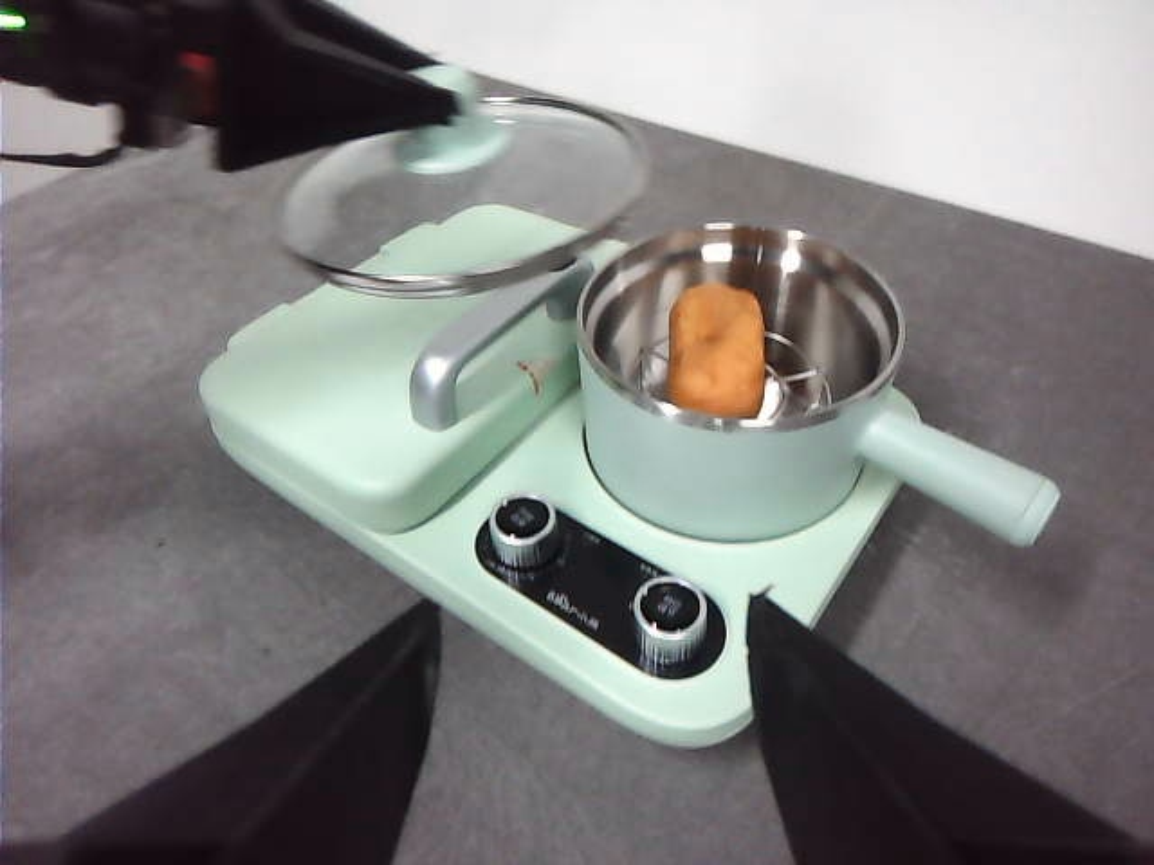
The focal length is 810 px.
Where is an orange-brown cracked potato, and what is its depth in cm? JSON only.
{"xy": [714, 319], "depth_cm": 39.7}
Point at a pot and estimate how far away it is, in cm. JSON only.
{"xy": [714, 478], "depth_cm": 37.2}
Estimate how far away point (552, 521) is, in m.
0.392
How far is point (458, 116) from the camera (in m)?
0.360
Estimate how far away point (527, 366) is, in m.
0.452
